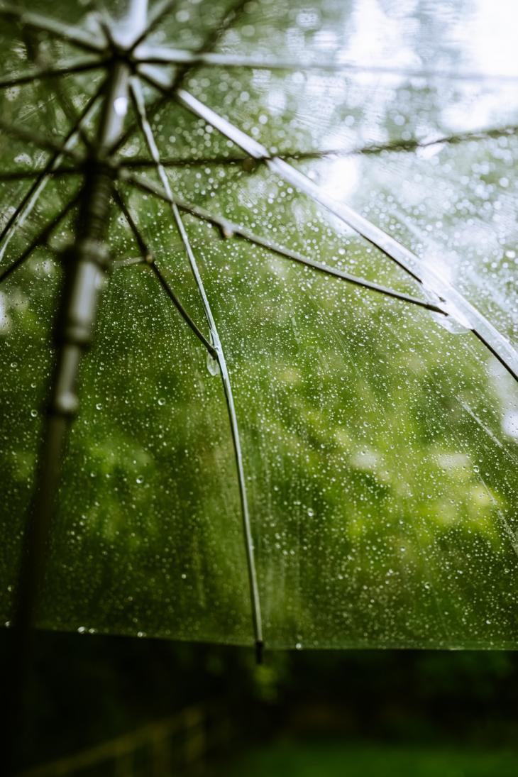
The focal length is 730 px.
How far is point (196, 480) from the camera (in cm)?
58.5
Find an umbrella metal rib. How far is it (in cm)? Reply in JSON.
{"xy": [218, 357], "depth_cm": 59.2}
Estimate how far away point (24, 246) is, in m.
0.59
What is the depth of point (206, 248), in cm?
58.6
